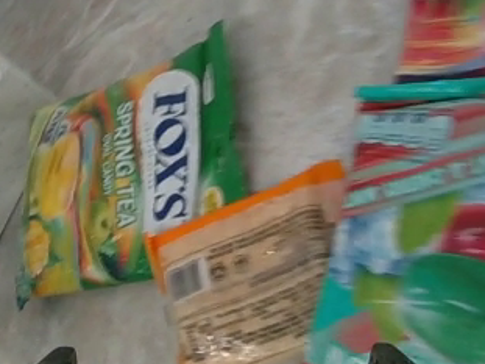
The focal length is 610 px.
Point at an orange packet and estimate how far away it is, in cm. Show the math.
Position in the image: (240, 271)
Edges: (232, 205), (295, 355)
Size in the image = √((295 − 232)² + (355 − 205)²) = 163 px
Actual size ≈ 7.3 cm
Distance from the camera = focal length × actual size / size in the image = 610 × 7.3 / 163 = 27.3 cm
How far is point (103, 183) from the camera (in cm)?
33.4
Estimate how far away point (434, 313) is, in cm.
17.8
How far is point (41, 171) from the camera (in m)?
0.364
